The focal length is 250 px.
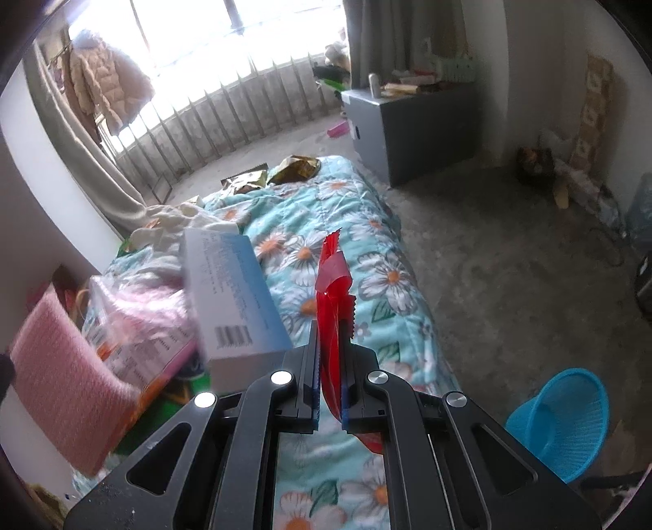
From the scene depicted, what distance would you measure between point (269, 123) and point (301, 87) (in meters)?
0.427

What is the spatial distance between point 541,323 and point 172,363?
2.857 feet

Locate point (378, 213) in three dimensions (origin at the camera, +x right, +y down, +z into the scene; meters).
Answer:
(0.057, -0.069, 0.306)

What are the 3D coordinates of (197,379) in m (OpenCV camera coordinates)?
(-0.103, 0.084, 0.156)

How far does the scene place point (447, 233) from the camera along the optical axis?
853 mm

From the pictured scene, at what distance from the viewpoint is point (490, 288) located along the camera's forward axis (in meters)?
0.686

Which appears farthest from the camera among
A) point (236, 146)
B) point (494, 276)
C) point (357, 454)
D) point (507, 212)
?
point (236, 146)

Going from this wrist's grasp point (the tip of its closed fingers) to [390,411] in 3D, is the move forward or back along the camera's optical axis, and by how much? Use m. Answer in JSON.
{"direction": "back", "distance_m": 0.067}

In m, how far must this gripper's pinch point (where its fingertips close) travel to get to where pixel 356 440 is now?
0.086

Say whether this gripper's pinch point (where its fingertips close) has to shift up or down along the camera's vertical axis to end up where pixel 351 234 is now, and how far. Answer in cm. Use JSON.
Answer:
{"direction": "up", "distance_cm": 7.3}

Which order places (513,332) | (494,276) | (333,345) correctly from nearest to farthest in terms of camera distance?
(333,345) < (513,332) < (494,276)

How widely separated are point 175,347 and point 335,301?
149mm

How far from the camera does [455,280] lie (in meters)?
0.736

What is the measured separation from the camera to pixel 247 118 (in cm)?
177.2

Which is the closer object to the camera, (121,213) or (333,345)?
(333,345)

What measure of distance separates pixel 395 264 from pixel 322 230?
0.287 ft

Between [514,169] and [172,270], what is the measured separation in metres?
1.436

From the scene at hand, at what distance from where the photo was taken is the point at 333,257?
0.104 m

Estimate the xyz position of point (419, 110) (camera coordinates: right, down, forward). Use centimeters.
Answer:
(35.0, -63.8, 82.8)

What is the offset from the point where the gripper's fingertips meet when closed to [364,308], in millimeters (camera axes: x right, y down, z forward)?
(25, -2, 79)

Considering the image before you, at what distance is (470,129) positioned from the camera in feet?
3.188

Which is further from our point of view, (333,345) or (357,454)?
(357,454)

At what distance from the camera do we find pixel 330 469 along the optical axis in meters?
0.134

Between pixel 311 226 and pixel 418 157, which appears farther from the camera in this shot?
pixel 418 157

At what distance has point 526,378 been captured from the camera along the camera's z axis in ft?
1.615

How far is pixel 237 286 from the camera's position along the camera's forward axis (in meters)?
0.191

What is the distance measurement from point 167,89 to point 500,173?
2.407m
